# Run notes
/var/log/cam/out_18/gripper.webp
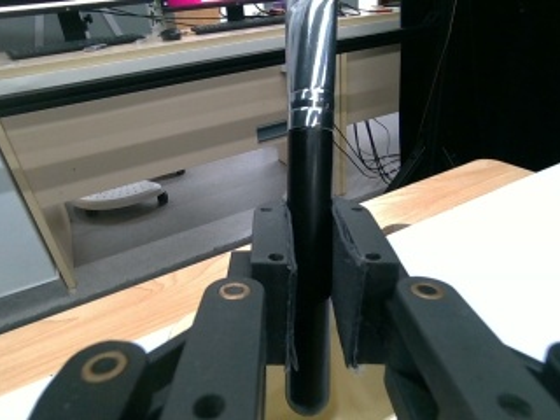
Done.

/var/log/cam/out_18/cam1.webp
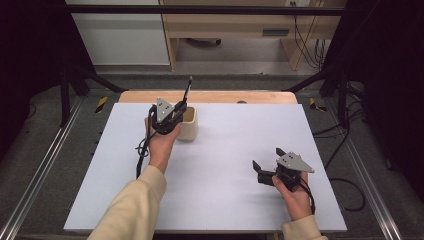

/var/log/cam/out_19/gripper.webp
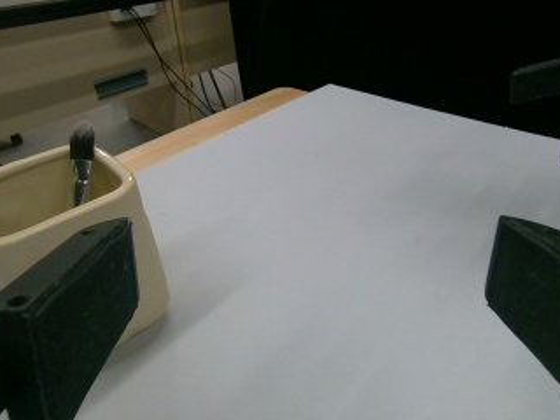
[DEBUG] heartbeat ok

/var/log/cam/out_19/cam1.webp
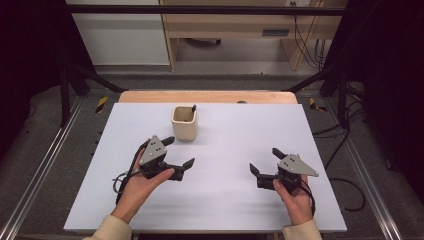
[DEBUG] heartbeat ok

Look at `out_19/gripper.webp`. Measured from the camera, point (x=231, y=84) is 199.8 cm away.
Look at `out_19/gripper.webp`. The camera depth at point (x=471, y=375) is 22.2 cm.
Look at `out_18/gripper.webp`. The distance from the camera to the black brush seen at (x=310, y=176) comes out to 9.8 cm.
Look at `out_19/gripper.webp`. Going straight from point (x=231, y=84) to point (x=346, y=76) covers 84.3 cm.
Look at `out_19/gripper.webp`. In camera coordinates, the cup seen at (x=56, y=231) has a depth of 17.6 cm.
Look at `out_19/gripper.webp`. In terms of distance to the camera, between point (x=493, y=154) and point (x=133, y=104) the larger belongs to point (x=133, y=104).
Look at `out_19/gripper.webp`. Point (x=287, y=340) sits 24.4 cm from the camera.
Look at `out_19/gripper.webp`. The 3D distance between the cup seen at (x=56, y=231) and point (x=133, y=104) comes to 205.2 cm.
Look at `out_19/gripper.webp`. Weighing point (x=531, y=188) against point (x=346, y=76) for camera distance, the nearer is point (x=531, y=188).
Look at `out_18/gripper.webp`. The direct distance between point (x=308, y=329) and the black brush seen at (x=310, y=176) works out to 3.9 cm.
